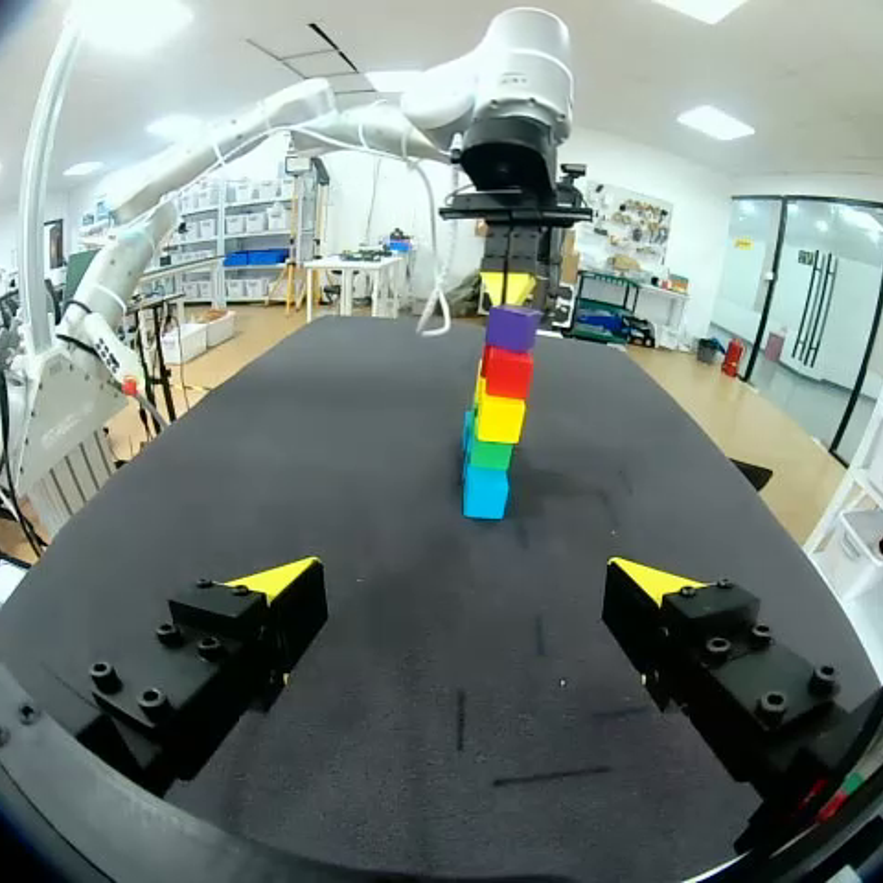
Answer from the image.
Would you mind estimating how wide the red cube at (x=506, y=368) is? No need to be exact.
3 centimetres
